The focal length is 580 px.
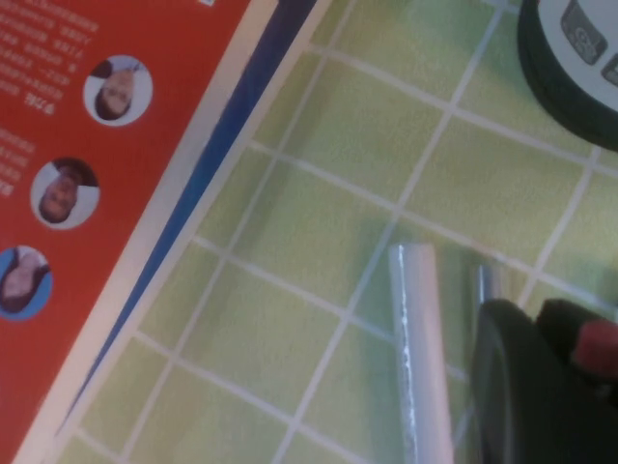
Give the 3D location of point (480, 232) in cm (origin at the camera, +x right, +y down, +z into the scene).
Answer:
(5.9, -0.2, 19.3)

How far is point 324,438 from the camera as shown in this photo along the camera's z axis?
0.194 metres

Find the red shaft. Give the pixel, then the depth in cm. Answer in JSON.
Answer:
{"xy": [599, 344], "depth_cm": 9.1}

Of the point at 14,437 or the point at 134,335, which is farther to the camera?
the point at 134,335

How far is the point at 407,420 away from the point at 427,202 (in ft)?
0.234

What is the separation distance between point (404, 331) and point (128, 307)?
0.094 metres

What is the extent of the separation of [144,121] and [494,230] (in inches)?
4.74

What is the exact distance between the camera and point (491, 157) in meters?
0.195

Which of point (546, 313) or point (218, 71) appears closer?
point (546, 313)

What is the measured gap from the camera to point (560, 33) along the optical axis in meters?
0.158

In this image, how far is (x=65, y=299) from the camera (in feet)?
0.622

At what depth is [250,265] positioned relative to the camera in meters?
0.206

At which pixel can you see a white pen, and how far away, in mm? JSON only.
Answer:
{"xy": [417, 340], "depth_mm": 182}

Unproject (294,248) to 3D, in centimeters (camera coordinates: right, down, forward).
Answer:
(-0.3, 0.4, 20.4)

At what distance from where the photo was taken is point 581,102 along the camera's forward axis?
17.0 centimetres

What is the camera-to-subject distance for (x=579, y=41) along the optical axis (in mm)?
150

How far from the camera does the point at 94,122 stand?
0.195m

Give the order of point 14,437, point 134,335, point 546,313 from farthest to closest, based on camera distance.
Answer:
point 134,335 > point 14,437 > point 546,313

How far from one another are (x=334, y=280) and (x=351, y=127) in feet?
0.178
